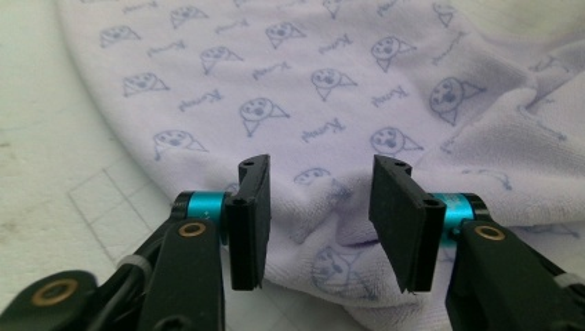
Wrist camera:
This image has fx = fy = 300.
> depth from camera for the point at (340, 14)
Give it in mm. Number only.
228
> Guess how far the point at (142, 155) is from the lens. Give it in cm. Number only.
16.4
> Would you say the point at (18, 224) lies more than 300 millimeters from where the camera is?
No.
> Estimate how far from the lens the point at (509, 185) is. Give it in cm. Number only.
12.9
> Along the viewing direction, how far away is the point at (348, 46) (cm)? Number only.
21.8
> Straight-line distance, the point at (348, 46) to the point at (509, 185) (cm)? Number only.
14.2
